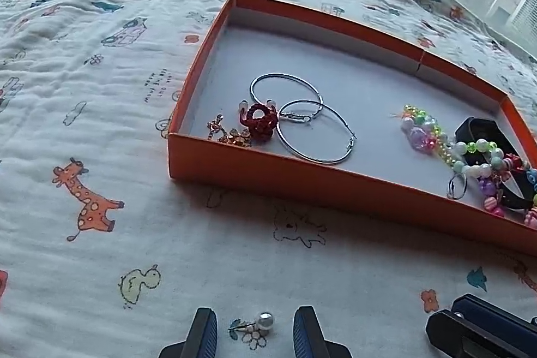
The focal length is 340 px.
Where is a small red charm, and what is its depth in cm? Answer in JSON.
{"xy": [261, 126], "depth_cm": 17.8}
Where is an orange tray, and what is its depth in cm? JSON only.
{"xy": [280, 173], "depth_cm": 14.8}
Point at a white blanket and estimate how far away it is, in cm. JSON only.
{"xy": [71, 72], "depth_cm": 19.0}
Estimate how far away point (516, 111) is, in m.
0.252
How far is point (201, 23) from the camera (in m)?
0.248
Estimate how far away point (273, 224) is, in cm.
15.8
